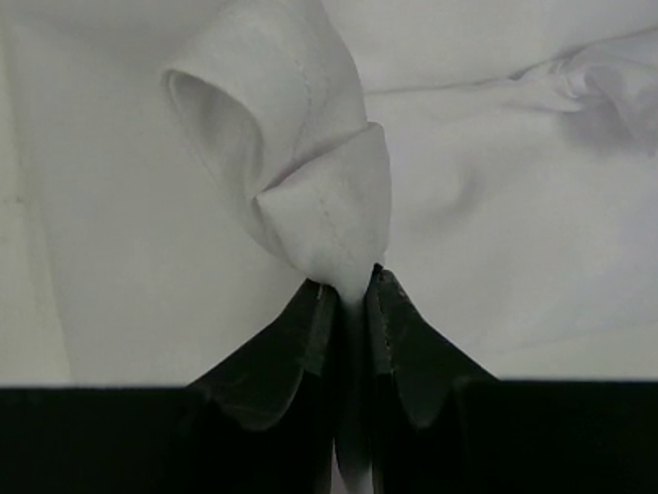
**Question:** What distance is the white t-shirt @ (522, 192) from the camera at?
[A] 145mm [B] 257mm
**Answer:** [B] 257mm

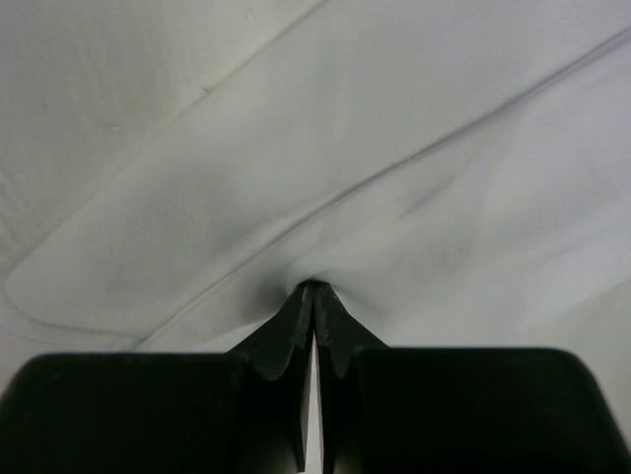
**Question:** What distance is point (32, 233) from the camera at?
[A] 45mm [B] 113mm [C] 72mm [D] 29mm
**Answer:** [B] 113mm

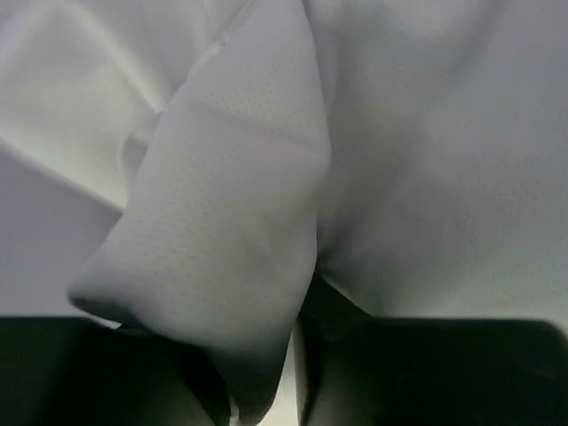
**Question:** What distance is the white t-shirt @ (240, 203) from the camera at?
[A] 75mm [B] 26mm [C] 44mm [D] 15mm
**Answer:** [A] 75mm

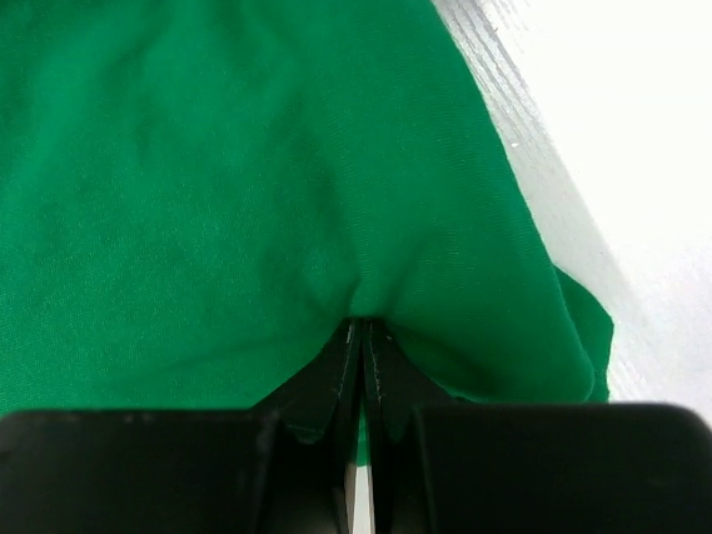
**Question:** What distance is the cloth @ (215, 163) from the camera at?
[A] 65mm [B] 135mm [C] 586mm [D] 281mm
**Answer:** [B] 135mm

